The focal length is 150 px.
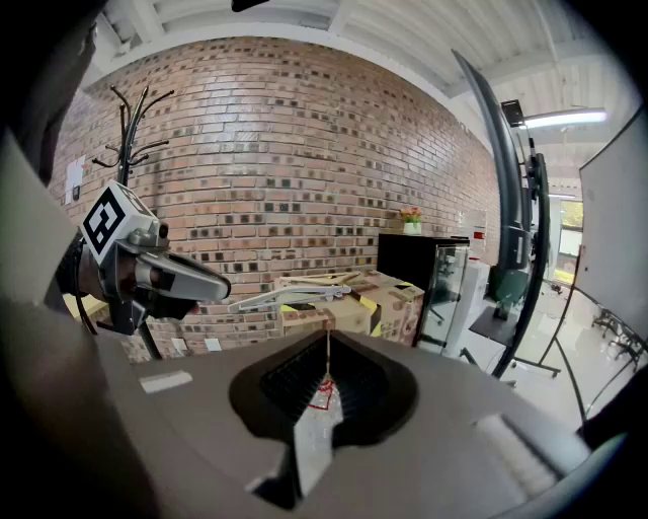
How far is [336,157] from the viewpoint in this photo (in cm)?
75.1

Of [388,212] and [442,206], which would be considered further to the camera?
[442,206]

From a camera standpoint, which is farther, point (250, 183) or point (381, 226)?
point (381, 226)

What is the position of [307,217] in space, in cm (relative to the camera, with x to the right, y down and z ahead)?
(-10.1, -19.6, 77.0)

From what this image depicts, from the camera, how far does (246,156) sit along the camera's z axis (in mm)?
610

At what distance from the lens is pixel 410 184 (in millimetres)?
944

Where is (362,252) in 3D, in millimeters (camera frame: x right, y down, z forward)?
(218, -17, 915)

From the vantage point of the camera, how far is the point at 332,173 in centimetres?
76.3

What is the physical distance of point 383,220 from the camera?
36.24 inches

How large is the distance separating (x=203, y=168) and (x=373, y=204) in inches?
36.62

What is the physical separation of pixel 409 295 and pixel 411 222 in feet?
1.717

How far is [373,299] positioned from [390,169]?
81.7 cm

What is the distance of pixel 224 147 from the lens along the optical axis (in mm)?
563

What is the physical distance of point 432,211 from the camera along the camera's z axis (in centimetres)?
106.8

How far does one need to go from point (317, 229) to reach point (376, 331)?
55.5 cm

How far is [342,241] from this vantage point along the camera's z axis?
2.819 feet

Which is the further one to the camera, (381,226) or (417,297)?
(381,226)

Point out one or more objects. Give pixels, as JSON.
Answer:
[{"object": "white hanger", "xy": [295, 297]}]
